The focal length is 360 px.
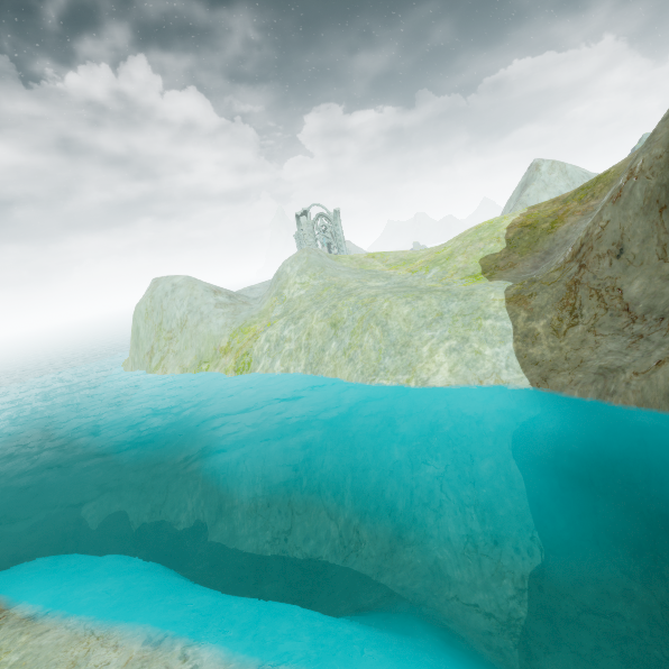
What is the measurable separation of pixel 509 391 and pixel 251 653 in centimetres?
1266

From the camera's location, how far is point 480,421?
1475cm

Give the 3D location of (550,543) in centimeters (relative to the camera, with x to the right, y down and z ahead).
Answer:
(715, 694, 1169)

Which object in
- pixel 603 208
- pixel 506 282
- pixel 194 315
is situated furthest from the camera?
pixel 194 315

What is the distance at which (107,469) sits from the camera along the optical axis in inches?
1090

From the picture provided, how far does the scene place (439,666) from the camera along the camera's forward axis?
701cm

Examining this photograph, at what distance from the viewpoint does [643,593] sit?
10.3 metres

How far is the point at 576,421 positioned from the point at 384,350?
9.49 meters

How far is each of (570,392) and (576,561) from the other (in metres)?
5.58

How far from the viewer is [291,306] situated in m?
29.0

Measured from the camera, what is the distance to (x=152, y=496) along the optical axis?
23866 mm

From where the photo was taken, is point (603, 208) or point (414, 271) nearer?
point (603, 208)

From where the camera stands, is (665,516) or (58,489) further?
(58,489)

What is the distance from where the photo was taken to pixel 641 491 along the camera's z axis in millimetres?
11244

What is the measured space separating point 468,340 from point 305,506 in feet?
37.5

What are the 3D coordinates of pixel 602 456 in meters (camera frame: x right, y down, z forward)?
(9.16, 4.18, 12.14)

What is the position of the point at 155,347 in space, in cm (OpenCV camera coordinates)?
(-1751, 131, 3525)

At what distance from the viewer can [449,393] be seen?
16181 mm

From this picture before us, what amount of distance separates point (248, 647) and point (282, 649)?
0.72 meters

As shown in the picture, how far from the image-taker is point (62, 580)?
1075 centimetres

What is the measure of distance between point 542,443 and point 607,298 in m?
6.75

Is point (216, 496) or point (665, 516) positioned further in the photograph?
point (216, 496)

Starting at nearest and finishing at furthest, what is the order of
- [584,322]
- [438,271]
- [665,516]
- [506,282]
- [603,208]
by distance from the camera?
[665,516] < [584,322] < [603,208] < [506,282] < [438,271]
